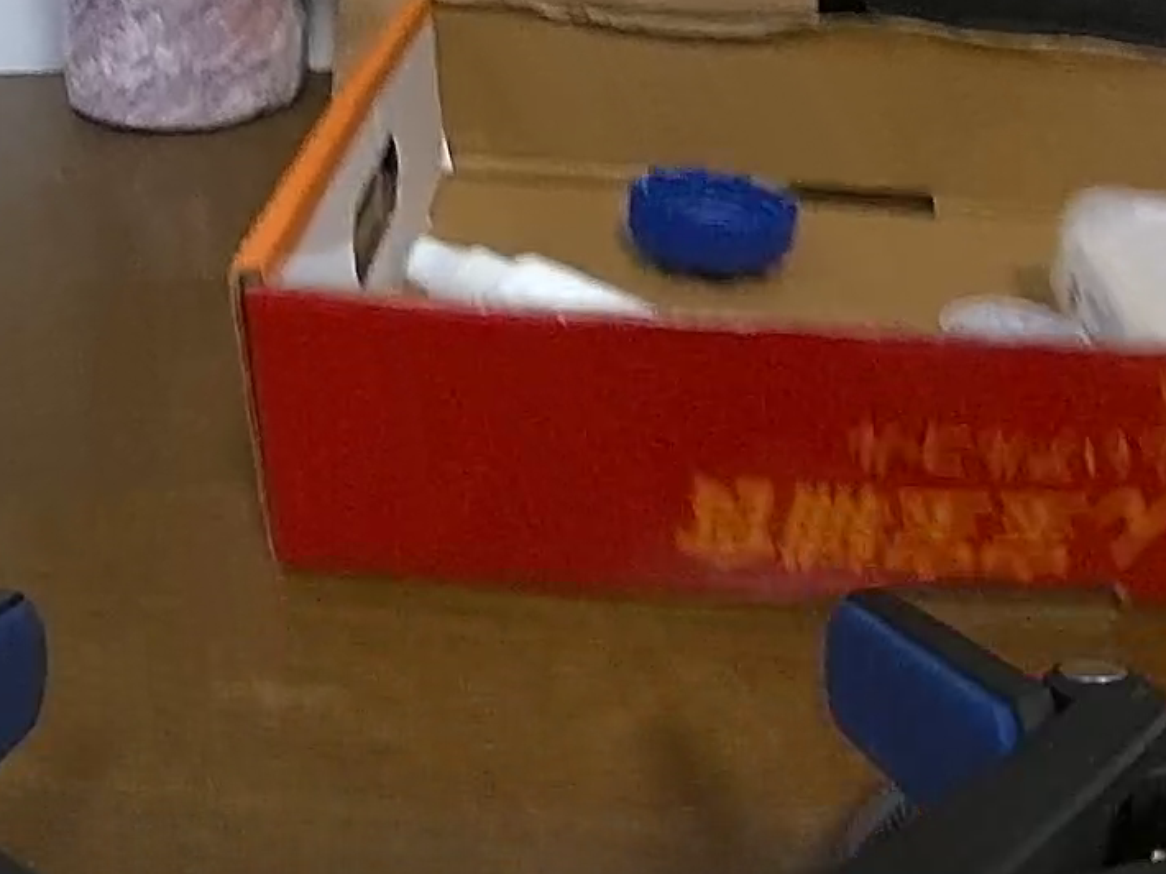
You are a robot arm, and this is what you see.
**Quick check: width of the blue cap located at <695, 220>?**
0.054 m

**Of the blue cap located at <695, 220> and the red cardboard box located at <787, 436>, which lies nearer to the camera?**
the red cardboard box

